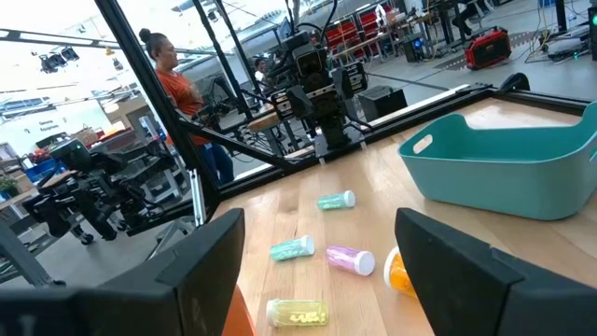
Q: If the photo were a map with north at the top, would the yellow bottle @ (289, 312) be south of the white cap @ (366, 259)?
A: yes
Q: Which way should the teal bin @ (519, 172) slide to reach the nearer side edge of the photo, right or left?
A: right
